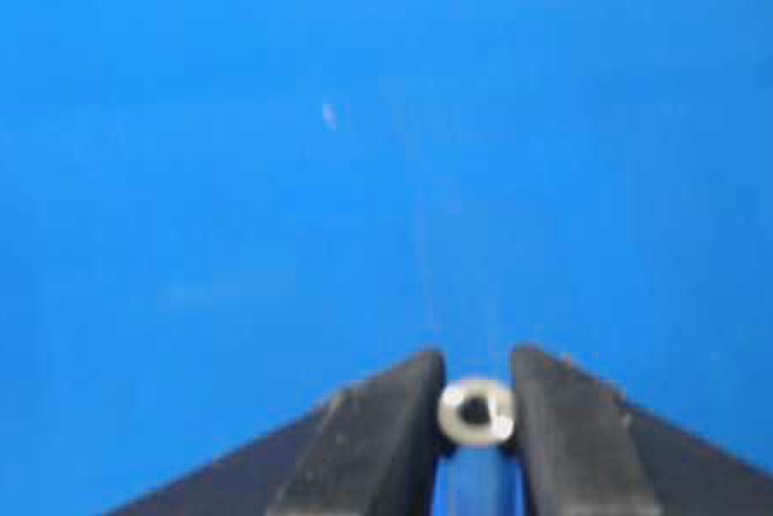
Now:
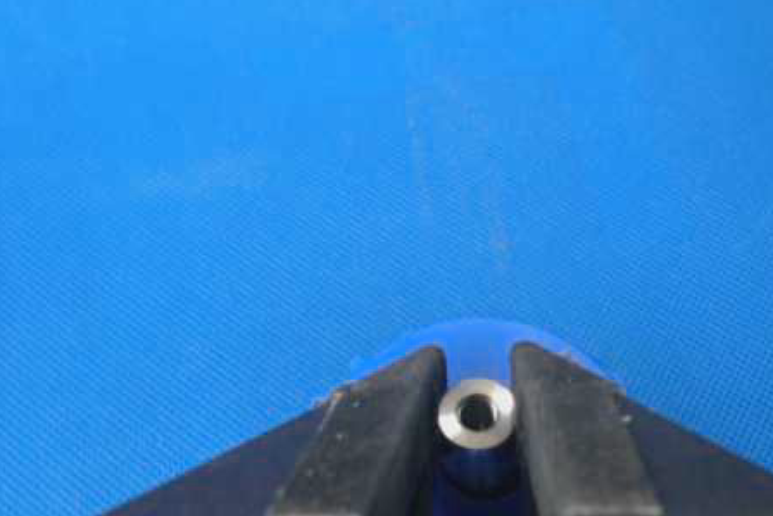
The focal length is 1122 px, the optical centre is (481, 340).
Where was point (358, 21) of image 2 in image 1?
[362, 136]
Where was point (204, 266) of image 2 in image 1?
[226, 367]
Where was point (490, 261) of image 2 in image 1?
[486, 356]
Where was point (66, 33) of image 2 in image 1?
[97, 154]
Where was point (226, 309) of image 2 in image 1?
[247, 407]
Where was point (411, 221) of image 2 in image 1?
[413, 321]
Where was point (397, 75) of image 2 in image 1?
[399, 185]
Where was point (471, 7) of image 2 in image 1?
[466, 121]
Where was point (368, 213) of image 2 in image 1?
[374, 314]
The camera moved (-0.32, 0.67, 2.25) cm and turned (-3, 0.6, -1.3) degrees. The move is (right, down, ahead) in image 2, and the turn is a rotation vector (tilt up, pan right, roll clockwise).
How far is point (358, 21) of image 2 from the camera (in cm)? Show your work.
Match in image 1: (362, 136)
Lens distortion: small
Corrected for the turn = (362, 136) rotated by (3, -0.6, 1.3) degrees = (354, 72)
Shift in y = 72 − 21 = 51 px
Pixels from centre = 72 − 340 = -268 px
Depth = (focal length × move down − pixels from centre × move ahead) ÷ shift = (1122 × 0.67 − (-268) × 2.25) ÷ 51 = (751.74 − (-603)) ÷ 51 = 1354.74 ÷ 51 = 26.6 cm
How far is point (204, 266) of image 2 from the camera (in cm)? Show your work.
Match in image 1: (226, 367)
Lens distortion: small
Corrected for the turn = (226, 367) rotated by (3, -0.6, 1.3) degrees = (214, 302)
Shift in y = 302 − 266 = 36 px
Pixels from centre = 302 − 340 = -38 px
Depth = (focal length × move down − pixels from centre × move ahead) ÷ shift = (1122 × 0.67 − (-38) × 2.25) ÷ 36 = (751.74 − (-85.5)) ÷ 36 = 837.24 ÷ 36 = 23.3 cm
